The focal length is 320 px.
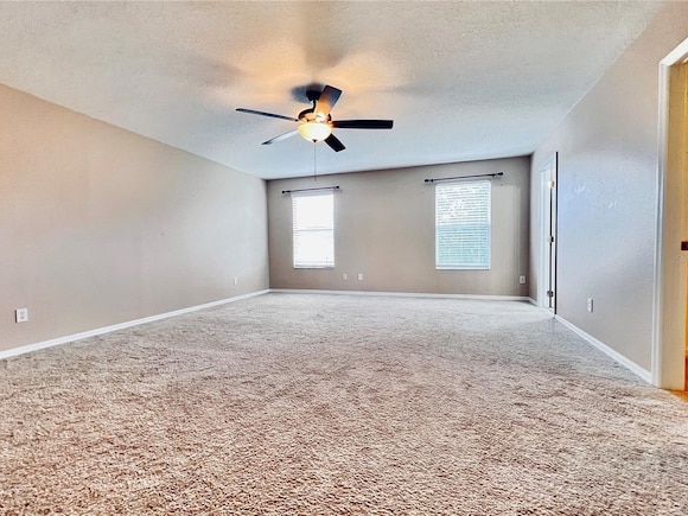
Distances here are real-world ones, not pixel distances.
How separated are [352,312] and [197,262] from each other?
261 cm

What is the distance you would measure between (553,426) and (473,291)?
438 centimetres

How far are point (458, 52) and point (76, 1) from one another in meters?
2.53

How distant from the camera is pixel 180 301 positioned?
480 centimetres

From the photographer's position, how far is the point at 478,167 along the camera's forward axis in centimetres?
568

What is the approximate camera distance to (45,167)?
10.5 feet

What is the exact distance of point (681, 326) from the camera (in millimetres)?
2028

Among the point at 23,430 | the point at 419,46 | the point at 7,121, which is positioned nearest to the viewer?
the point at 23,430

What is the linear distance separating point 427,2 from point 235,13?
1.19m

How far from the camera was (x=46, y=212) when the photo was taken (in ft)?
10.5

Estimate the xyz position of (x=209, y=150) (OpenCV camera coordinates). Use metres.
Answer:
(-2.04, -1.63, 4.84)

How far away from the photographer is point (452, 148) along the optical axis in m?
4.99

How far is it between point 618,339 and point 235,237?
18.2ft

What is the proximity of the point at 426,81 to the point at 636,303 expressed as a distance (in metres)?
2.40

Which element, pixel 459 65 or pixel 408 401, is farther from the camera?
pixel 459 65

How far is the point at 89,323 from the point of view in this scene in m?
3.57

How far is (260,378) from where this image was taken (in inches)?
89.5

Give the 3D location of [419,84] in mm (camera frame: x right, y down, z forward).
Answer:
(689, -1591, 2974)

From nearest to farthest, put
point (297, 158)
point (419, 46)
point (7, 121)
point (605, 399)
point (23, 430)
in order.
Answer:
point (23, 430) → point (605, 399) → point (419, 46) → point (7, 121) → point (297, 158)

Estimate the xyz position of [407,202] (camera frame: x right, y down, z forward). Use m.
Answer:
(1.20, -1.06, 6.15)

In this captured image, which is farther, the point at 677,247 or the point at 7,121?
the point at 7,121

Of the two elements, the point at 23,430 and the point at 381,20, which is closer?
the point at 23,430

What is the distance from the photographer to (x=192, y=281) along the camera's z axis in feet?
16.5
